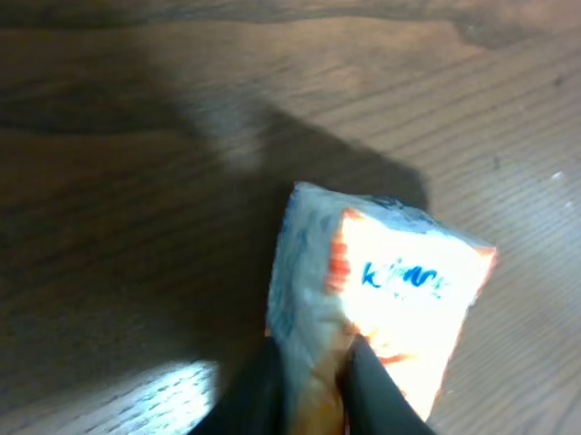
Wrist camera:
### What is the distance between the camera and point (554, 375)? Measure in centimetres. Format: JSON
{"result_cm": 19.0}

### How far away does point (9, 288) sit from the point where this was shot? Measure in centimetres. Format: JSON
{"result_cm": 7.6}

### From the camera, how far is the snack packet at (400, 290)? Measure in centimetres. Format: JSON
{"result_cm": 8.0}

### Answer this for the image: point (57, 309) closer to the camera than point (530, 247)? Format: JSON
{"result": true}

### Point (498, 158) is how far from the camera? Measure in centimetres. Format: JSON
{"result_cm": 13.0}

